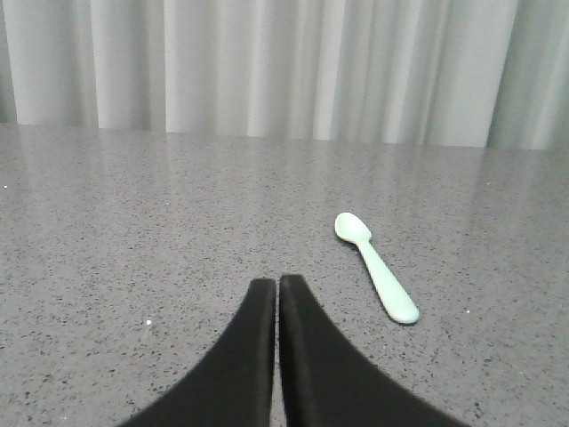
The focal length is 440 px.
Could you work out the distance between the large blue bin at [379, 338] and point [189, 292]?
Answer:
I can't tell, because I don't see any large blue bin.
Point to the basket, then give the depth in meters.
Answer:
I can't spot any basket.
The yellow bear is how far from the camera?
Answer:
This photo doesn't show any yellow bear.
